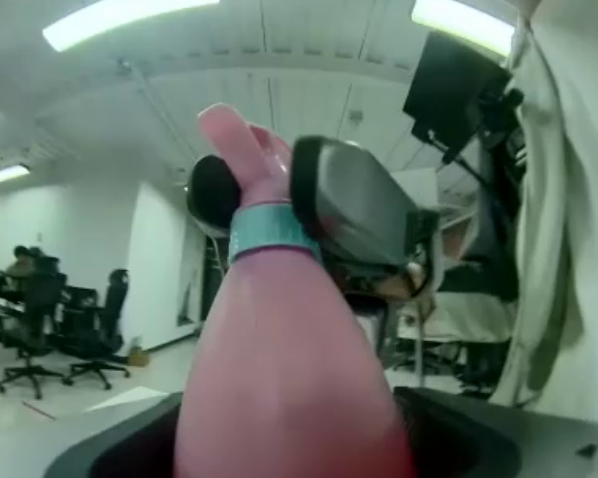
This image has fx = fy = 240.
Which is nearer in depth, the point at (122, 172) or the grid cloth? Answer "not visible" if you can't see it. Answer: not visible
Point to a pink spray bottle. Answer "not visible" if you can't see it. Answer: (283, 351)
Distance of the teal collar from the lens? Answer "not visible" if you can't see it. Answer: Its depth is about 0.10 m.
